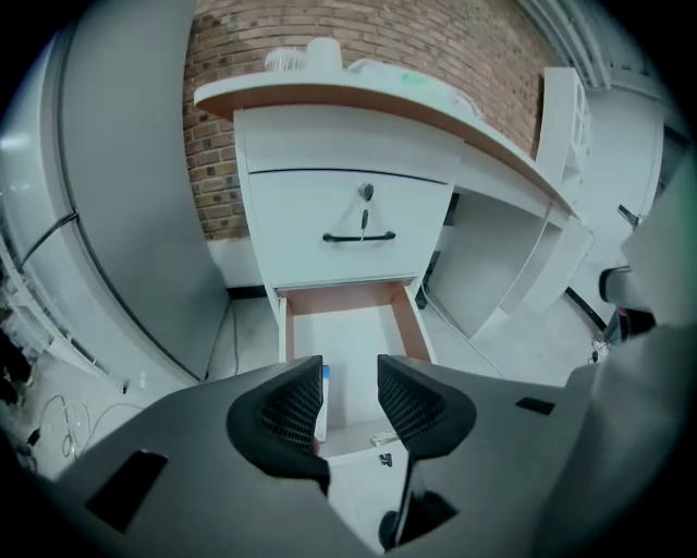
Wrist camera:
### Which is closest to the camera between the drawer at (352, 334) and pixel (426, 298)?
The drawer at (352, 334).

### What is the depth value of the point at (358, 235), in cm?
25.9 cm.

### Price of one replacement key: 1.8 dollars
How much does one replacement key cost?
One replacement key costs 1.8 dollars.

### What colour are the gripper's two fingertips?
Black

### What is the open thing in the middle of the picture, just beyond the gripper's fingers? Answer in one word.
Drawer

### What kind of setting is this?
It is an indoor room with a white desk standing against a brick wall.

